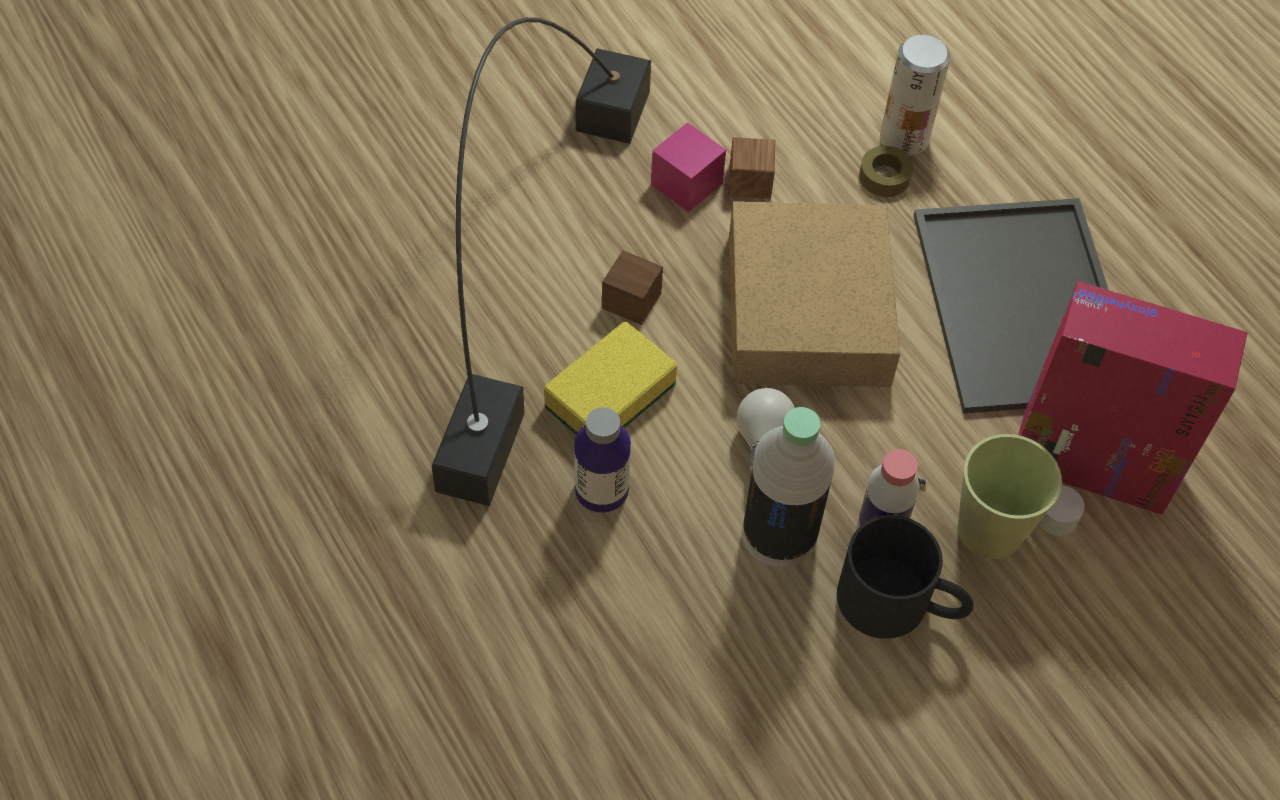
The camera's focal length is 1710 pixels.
> Guess how far the mug at (894, 570) is from the lens. I need it in meters.
Looks like 1.55 metres.
> Measure the bottle at (891, 487) to the mug at (894, 570), straight line. I need it in meters.
That's roughly 0.10 metres.
> Quick one: depth of the bottle at (891, 487)? I need it in meters.
I'd say 1.49 metres.
